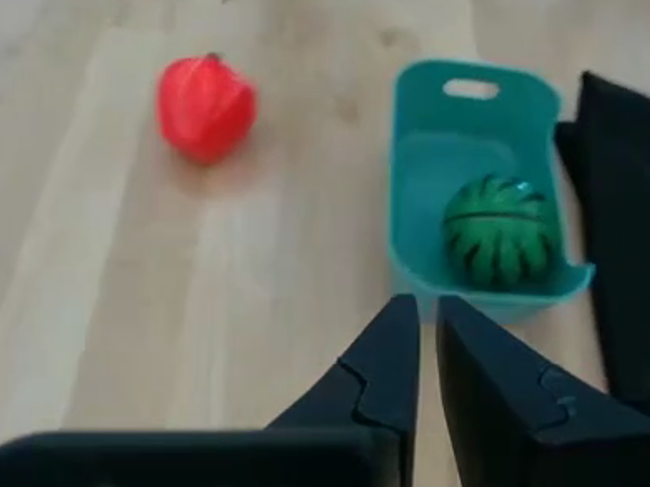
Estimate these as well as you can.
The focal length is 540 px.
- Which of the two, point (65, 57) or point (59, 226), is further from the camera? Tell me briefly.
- Looks like point (65, 57).
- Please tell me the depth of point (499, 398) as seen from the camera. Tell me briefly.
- Maybe 0.066 m.
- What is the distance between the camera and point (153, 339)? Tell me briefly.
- Maybe 0.294 m.
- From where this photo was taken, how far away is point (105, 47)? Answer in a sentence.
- It's 0.399 m away.
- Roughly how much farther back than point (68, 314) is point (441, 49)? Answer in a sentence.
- I'd say 0.114 m.
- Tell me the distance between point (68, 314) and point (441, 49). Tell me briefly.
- Close to 0.317 m.
